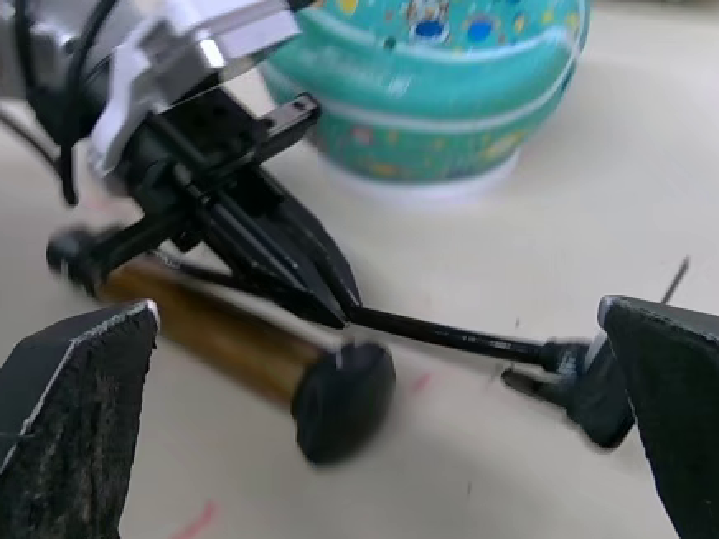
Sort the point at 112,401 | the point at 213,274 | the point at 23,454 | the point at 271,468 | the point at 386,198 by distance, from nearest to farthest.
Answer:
the point at 23,454 → the point at 112,401 → the point at 271,468 → the point at 213,274 → the point at 386,198

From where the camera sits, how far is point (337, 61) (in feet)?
0.98

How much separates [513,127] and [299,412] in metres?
0.16

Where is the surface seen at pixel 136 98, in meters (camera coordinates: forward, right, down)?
(0.217, -0.077, -0.059)

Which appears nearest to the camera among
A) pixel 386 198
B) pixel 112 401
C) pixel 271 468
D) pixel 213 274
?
pixel 112 401

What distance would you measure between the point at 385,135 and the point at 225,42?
11.4 centimetres

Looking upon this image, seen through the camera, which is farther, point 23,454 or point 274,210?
point 274,210

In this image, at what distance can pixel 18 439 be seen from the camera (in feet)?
0.19

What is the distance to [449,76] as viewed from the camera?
0.920 ft

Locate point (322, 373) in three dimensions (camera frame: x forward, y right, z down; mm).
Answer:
(221, -13, 36)

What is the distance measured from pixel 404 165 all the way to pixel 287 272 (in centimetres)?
10.0

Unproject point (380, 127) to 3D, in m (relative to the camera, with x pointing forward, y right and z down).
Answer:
(0.291, 0.008, -0.063)

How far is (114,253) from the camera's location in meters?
0.24

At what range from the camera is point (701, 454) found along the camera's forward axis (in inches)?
3.13

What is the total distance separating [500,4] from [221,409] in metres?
0.21

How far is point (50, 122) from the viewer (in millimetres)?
260

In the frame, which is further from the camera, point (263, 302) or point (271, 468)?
point (263, 302)

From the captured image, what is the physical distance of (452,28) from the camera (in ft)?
0.97

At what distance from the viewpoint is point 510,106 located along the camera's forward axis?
0.28m

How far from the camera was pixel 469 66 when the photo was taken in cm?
27.9

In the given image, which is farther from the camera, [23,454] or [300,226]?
[300,226]

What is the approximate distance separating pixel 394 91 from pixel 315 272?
0.302 feet

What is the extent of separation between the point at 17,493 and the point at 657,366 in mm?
79
